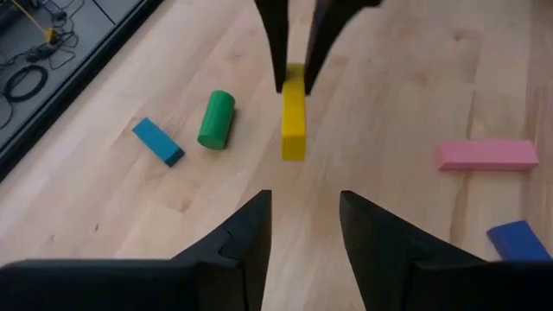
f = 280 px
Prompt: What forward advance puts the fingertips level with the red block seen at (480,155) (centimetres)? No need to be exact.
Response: Looks like 14 centimetres.

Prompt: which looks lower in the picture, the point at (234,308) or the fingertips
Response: In the picture, the point at (234,308) appears lower than the fingertips.

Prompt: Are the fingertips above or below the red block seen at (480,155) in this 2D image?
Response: In the 2D image, the fingertips are below the red block seen at (480,155).

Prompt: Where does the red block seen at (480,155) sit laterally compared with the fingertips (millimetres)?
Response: Estimate: 169 millimetres to the right.

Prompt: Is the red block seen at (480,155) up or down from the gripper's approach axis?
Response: Move down.

